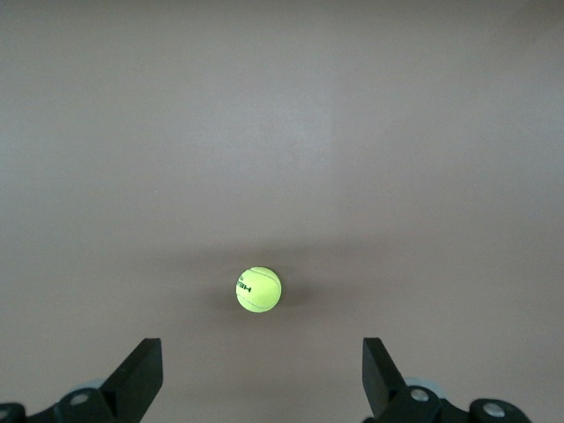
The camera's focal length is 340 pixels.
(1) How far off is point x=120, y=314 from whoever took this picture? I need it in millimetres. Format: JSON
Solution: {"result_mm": 535}
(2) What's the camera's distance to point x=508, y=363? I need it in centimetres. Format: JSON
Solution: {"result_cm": 55.5}
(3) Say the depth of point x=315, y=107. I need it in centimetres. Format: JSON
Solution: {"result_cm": 50.9}
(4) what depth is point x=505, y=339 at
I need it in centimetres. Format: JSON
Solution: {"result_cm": 55.1}
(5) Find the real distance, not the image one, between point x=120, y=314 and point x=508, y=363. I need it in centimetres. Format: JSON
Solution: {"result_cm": 63.2}
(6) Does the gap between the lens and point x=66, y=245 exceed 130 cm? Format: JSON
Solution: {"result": false}
